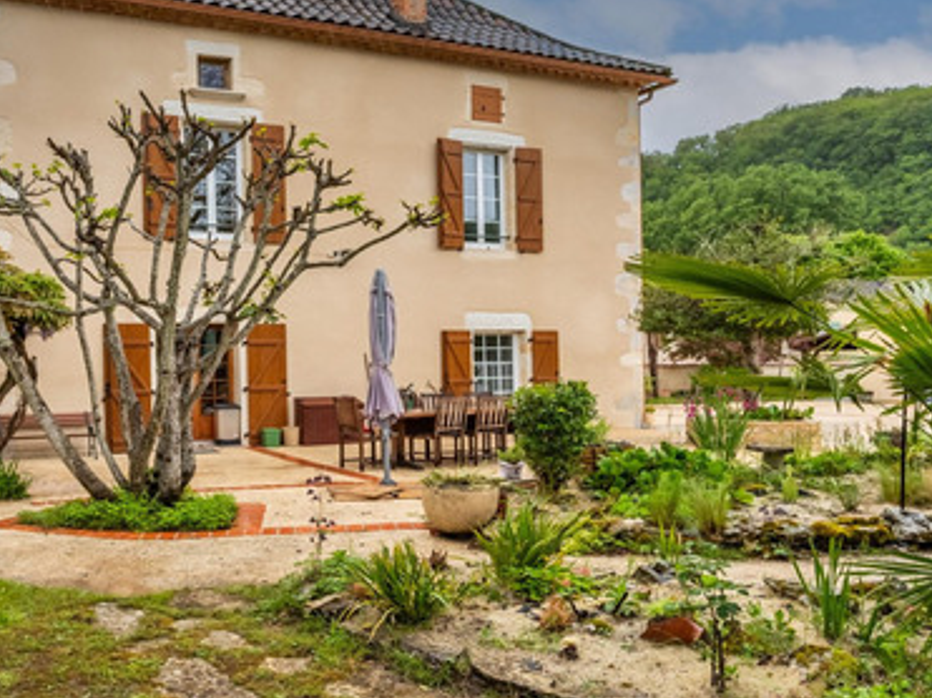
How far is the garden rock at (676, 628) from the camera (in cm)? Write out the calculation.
Endpoints: (642, 630), (703, 633)
Real span ~ 27.1 cm
Span in the image = sqrt((703 - 642)**2 + (633 - 630)**2) = 61 px
Focal length ~ 960 px
Distance from the camera = focal length * real span / span in the image = 960 * 27.1 / 61 = 426.5 cm
